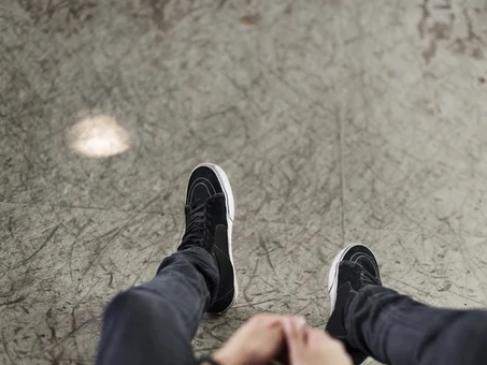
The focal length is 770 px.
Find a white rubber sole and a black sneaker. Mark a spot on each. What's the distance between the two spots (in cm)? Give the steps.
White rubber sole: at (229, 219), depth ~ 145.7 cm
Black sneaker: at (212, 229), depth ~ 141.8 cm
Offset in the image plane ~ 3.3 cm
Depth offset = 145.7 - 141.8 = 3.9 cm
Straight-line distance = sqrt(offset in the image plane**2 + depth offset**2) = sqrt(3.3**2 + 3.9**2) = 5.1 cm
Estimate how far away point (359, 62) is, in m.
1.683
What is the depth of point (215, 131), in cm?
157.6
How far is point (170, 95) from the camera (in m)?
1.603
